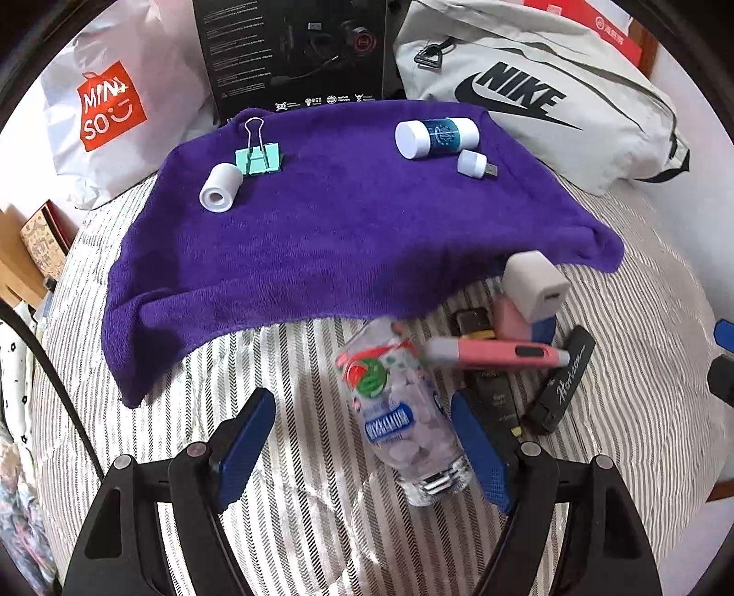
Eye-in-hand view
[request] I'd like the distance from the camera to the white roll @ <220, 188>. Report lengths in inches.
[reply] around 6.8 in
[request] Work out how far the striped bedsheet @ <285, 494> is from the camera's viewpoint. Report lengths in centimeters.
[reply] around 11.6 cm
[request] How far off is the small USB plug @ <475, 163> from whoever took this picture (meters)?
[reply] around 0.197 m
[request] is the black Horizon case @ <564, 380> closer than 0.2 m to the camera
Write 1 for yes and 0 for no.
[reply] 1
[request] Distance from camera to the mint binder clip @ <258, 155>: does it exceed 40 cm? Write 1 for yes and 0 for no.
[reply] 0
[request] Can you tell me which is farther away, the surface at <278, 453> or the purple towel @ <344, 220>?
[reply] the purple towel @ <344, 220>
